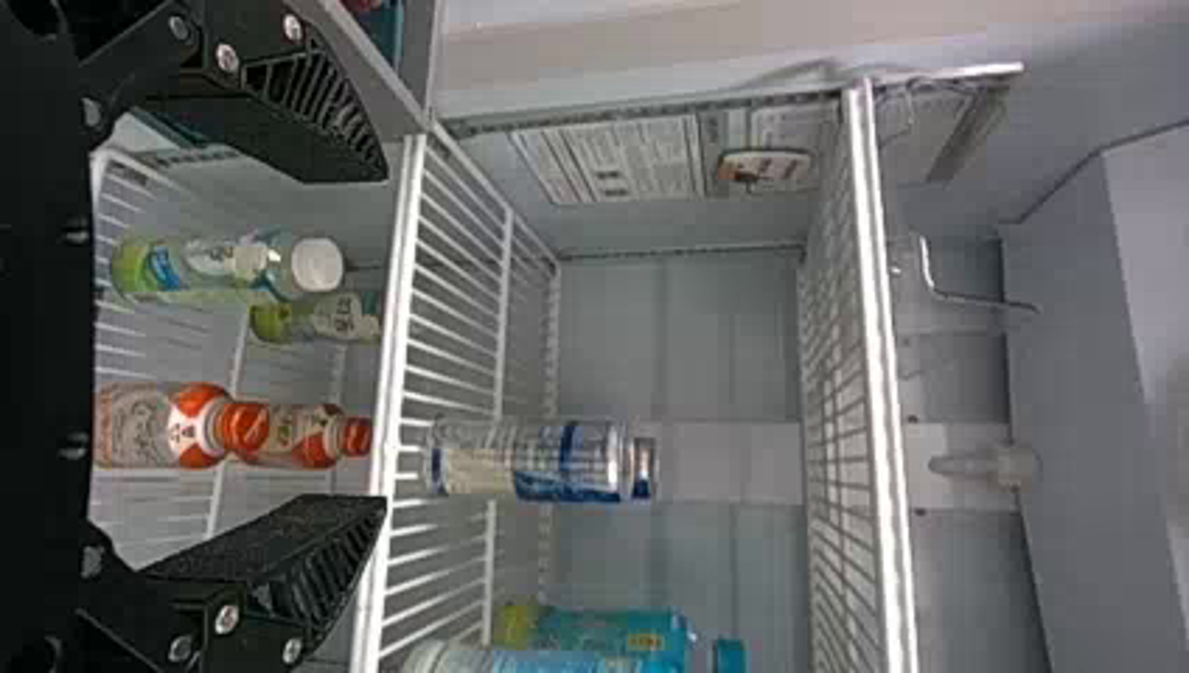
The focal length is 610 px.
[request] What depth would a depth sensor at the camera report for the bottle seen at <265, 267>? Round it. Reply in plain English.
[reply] Somewhere near 18 inches.
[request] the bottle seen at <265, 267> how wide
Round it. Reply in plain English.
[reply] Probably around 2 inches.
